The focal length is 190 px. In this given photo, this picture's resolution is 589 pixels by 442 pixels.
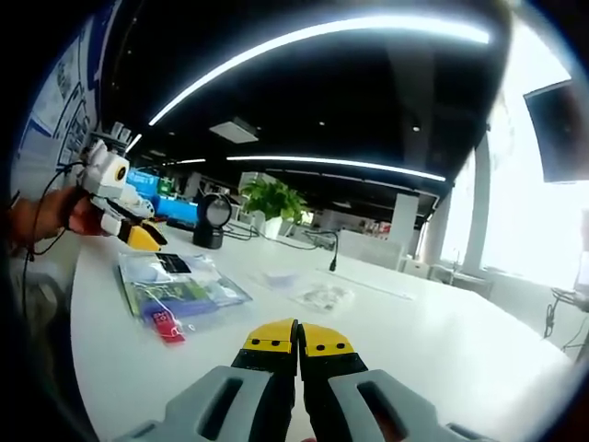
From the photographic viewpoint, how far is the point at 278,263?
50.5 cm

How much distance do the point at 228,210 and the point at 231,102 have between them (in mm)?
3496

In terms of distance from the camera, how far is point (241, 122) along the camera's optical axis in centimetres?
343.9

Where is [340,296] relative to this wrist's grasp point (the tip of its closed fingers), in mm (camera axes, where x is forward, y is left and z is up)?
(228, -54, -77)

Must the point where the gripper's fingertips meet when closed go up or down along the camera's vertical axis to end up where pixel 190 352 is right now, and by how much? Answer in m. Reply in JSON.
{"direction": "down", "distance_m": 0.041}

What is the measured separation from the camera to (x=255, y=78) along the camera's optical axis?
2.211m

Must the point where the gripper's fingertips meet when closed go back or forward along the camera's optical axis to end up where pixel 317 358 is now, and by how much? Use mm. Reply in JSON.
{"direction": "back", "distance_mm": 60}

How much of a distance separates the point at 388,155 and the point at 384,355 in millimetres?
3911

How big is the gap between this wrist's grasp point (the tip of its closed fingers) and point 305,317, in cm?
12.8

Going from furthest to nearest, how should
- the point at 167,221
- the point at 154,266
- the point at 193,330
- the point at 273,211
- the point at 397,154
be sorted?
the point at 397,154 → the point at 273,211 → the point at 167,221 → the point at 154,266 → the point at 193,330

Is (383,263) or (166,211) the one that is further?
(383,263)

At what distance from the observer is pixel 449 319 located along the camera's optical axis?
0.303 metres

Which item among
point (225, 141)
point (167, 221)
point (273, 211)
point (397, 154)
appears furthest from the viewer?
point (225, 141)

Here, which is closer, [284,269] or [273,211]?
[284,269]

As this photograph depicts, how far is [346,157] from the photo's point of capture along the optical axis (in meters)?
4.041

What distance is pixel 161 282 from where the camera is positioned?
16.4 cm

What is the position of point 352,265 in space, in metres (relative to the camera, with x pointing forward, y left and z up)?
(0.781, -0.190, -0.159)

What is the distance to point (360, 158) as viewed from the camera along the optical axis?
3.895m

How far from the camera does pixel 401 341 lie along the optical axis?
0.205 metres

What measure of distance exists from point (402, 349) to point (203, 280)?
265 millimetres

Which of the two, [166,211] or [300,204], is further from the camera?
[300,204]

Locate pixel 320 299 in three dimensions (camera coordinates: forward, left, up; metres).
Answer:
(0.317, -0.025, -0.124)

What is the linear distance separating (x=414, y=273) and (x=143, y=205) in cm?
310.7

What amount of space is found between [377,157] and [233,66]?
122.91 inches

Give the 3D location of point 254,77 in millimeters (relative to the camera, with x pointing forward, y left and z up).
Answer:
(2188, 761, 2209)

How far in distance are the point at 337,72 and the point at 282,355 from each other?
2.710 metres

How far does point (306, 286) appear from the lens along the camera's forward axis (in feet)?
1.206
